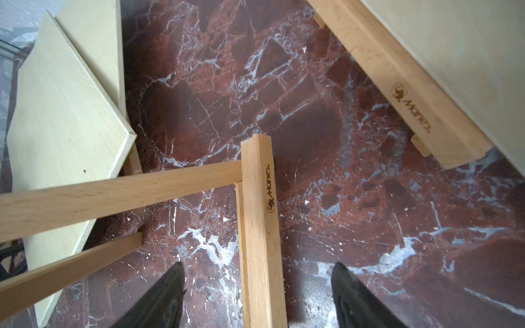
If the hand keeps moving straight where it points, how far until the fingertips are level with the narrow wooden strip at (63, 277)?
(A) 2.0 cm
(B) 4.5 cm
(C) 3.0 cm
(B)
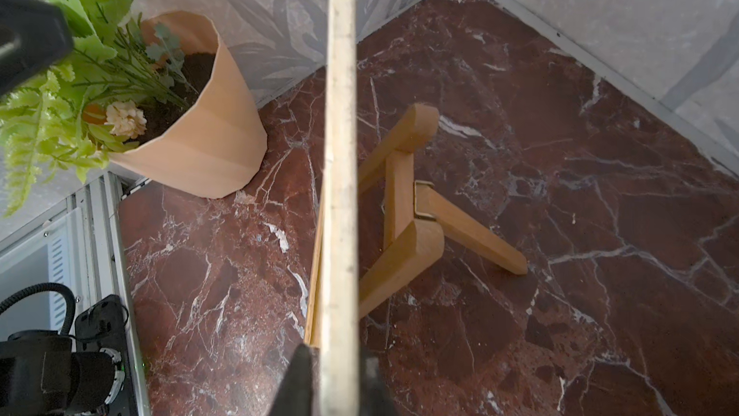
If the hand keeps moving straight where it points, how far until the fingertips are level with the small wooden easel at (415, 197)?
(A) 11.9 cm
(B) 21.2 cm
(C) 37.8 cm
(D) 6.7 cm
(A)
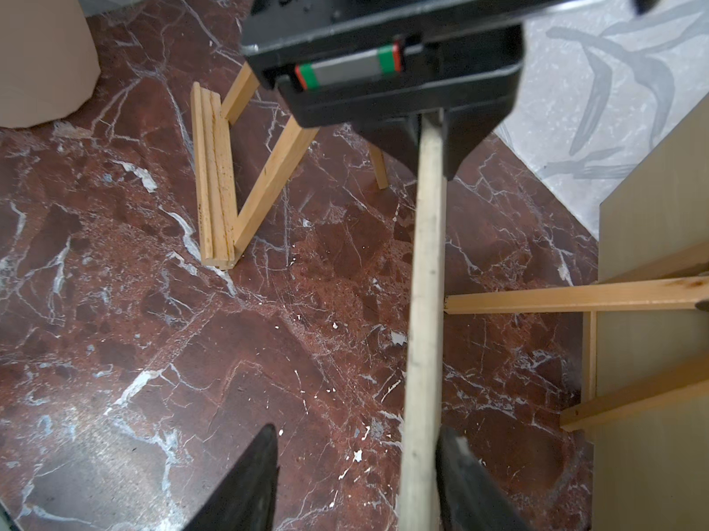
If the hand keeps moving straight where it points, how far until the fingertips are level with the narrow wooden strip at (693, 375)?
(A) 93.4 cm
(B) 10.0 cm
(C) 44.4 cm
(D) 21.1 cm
(B)
